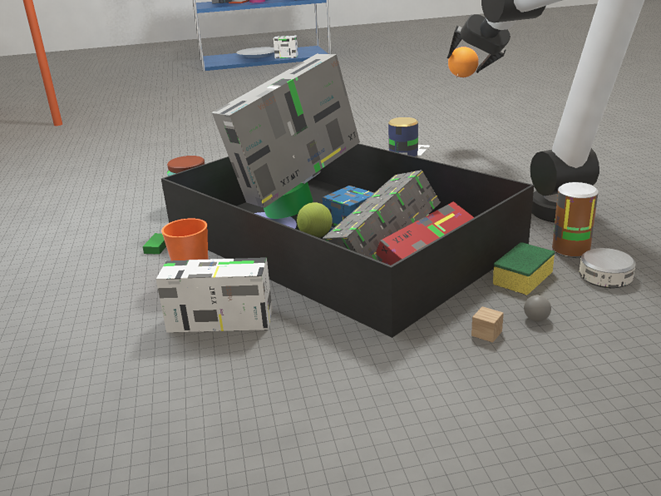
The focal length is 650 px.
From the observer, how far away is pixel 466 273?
3.567ft

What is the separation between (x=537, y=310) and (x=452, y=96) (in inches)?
56.56

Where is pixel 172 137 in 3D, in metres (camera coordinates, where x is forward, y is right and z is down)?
(1.995, -0.483, -0.337)

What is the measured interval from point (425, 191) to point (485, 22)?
1.653ft

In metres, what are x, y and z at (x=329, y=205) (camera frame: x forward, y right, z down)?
(1.292, -0.002, -0.085)

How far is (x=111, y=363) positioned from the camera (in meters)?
0.960

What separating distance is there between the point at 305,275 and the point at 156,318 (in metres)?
0.253

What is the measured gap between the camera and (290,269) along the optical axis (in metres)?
1.103

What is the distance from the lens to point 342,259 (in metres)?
0.995

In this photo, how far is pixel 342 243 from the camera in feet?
3.529

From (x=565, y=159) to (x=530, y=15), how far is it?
0.308 m

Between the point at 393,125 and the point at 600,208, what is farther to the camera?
the point at 393,125

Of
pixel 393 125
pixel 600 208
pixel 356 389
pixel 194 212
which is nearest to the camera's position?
pixel 356 389

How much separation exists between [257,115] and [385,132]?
2.658 ft

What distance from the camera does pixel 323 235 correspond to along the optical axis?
45.17 inches

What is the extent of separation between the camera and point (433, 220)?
3.721 feet

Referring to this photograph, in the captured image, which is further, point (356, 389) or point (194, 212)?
point (194, 212)

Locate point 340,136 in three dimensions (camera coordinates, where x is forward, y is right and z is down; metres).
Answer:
(1.322, 0.020, -0.227)

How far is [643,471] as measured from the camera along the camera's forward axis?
722 millimetres

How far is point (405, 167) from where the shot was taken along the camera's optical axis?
137.1 cm

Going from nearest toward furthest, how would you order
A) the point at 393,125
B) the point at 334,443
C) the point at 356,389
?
the point at 334,443, the point at 356,389, the point at 393,125

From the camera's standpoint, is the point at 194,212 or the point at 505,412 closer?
the point at 505,412

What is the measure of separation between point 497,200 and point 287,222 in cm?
42.1
